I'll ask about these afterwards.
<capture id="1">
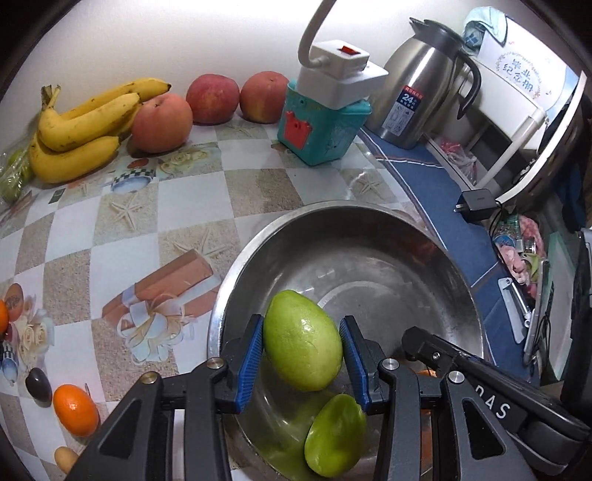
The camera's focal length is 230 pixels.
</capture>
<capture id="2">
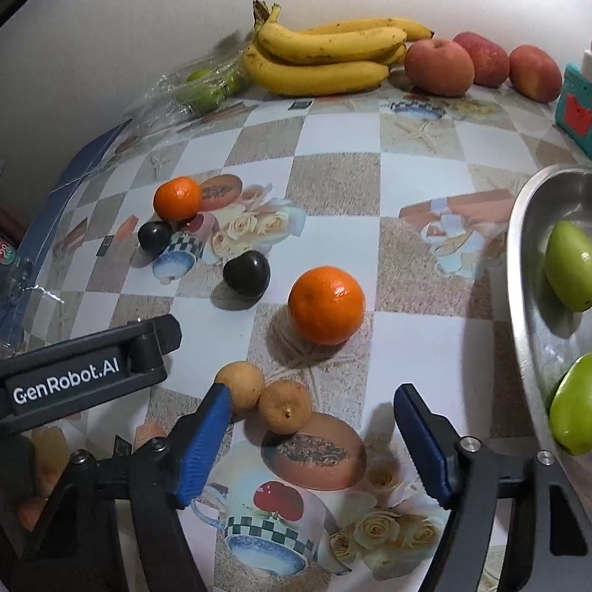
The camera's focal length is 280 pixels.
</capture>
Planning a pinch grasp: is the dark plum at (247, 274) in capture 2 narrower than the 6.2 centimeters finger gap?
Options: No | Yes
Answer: Yes
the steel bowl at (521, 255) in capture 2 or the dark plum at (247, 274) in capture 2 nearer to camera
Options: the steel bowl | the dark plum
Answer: the steel bowl
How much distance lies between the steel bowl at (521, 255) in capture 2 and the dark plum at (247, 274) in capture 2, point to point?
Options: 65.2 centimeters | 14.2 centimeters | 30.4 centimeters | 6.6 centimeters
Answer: 14.2 centimeters
